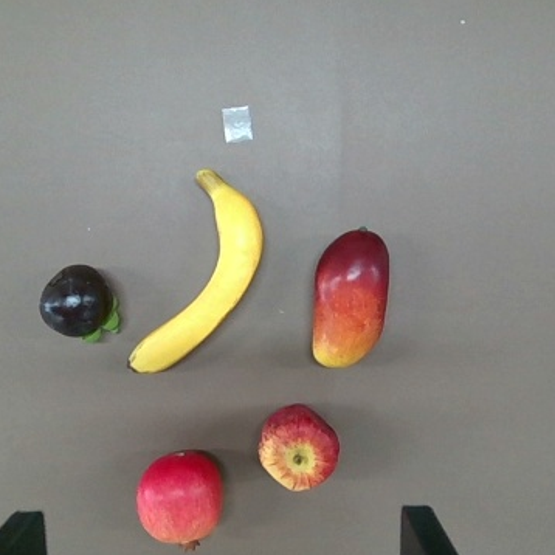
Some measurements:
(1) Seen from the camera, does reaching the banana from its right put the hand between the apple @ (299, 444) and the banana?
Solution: yes
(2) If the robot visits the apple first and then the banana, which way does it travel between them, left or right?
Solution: left
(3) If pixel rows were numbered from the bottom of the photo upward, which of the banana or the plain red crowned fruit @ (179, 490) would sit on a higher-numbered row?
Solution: the banana
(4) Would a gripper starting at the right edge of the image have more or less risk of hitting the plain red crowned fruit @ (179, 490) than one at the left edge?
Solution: less
